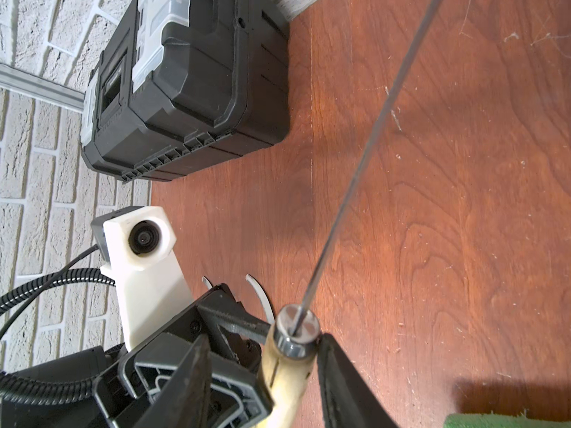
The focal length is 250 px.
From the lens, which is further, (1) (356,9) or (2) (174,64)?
(1) (356,9)

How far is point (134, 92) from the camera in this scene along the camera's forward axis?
27.6 centimetres

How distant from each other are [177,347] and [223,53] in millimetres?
260

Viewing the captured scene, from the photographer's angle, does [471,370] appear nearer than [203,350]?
No

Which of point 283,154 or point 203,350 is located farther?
point 283,154

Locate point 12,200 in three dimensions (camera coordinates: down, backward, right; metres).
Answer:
(-0.026, -0.497, -0.601)

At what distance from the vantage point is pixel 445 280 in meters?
0.231

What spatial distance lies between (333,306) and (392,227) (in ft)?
0.351

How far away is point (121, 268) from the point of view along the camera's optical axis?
0.148m

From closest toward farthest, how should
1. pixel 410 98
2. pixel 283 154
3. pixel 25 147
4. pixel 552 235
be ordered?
1. pixel 552 235
2. pixel 410 98
3. pixel 283 154
4. pixel 25 147

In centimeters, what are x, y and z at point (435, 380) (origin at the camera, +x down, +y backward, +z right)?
(13.5, -23.0, 12.9)

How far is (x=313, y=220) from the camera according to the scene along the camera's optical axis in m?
0.320

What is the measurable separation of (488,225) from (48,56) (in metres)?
0.770

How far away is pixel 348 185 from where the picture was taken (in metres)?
0.293

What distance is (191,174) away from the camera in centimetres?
51.2

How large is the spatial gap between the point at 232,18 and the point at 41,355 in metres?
0.742

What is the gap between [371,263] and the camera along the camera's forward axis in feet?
0.891

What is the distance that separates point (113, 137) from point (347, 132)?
33.0cm

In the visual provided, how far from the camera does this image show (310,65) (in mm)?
341

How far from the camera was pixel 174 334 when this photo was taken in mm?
162

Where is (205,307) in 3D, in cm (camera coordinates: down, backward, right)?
(6.1, -17.2, -5.7)

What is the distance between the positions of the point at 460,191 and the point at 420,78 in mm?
112

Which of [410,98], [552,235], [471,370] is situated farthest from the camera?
[410,98]
